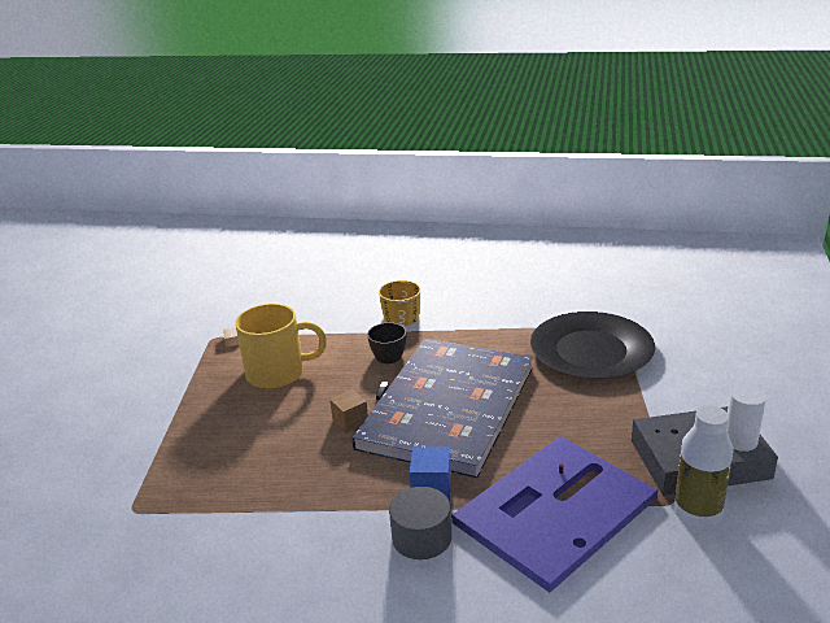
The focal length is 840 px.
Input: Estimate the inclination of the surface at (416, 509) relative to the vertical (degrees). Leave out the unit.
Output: 90
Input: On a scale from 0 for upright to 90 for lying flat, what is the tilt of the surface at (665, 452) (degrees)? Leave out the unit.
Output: 90
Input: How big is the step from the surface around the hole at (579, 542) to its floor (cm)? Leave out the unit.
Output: 0.8
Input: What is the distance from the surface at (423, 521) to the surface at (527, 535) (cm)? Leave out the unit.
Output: 10.8
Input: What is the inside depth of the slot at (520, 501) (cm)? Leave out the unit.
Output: 1.1
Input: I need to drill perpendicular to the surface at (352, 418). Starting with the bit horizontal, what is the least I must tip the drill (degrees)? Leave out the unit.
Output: 0
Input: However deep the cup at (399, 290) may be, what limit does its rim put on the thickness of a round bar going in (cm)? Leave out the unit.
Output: 5.8
